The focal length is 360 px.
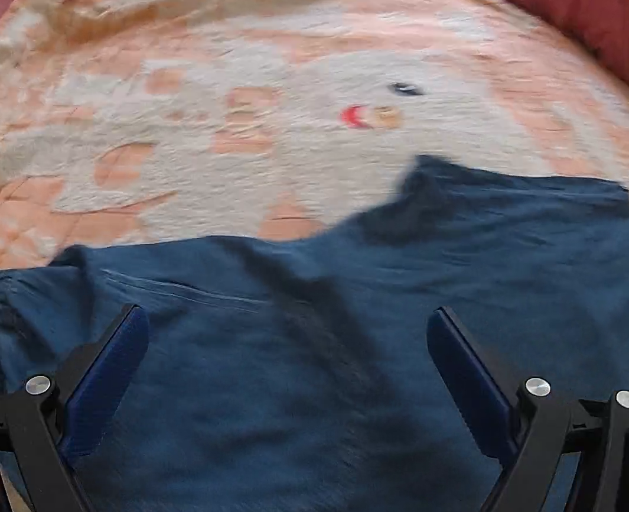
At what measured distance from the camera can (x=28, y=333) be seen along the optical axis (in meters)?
0.110

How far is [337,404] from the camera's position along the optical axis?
0.482 feet

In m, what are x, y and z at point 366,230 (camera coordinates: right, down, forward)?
(0.028, -0.014, 0.196)

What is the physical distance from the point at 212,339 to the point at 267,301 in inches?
1.23

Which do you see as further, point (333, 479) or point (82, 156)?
point (82, 156)

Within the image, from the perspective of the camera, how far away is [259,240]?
19.2 centimetres

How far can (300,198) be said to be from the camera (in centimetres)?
23.1

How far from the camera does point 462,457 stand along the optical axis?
0.444 feet

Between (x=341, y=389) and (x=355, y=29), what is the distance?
43.6 cm

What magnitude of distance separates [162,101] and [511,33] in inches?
23.01

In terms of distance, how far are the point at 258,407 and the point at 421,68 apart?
377 mm

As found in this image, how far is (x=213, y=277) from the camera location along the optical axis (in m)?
0.170

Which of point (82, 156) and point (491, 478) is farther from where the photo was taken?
point (82, 156)

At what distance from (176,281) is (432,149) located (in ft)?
0.703

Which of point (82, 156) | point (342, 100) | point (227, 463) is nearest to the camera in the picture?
point (227, 463)

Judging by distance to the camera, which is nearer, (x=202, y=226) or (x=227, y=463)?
(x=227, y=463)

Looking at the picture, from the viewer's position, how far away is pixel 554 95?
14.52 inches

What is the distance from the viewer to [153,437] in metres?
0.112

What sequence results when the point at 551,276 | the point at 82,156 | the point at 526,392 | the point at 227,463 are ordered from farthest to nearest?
the point at 82,156
the point at 551,276
the point at 227,463
the point at 526,392

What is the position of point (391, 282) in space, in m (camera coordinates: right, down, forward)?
(0.039, 0.014, 0.178)

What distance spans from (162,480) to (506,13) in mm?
842

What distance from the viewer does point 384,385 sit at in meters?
0.153

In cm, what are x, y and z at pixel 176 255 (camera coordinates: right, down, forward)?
(-6.8, 0.1, 17.1)
